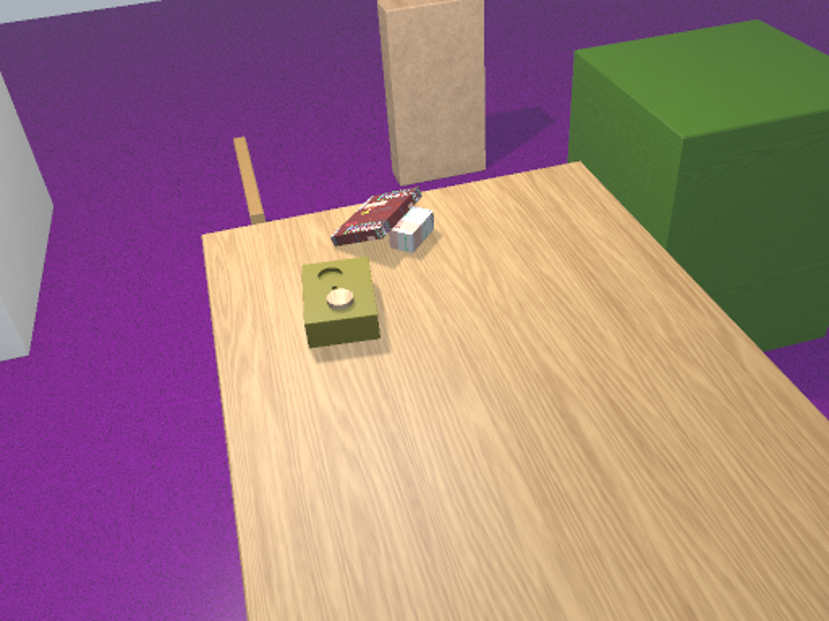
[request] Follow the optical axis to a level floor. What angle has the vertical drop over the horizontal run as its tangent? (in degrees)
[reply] 38
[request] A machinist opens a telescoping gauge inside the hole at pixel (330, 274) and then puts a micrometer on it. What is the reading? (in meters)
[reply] 0.033
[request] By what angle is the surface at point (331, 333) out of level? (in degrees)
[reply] 90
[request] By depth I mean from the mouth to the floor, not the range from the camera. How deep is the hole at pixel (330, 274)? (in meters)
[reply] 0.007
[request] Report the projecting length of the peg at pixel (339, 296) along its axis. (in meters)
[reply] 0.008
